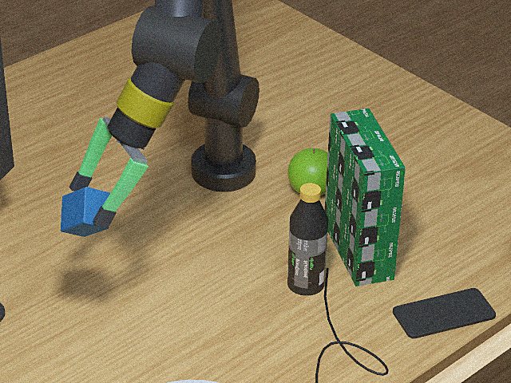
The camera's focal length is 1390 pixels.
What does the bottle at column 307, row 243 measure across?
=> About 0.06 m
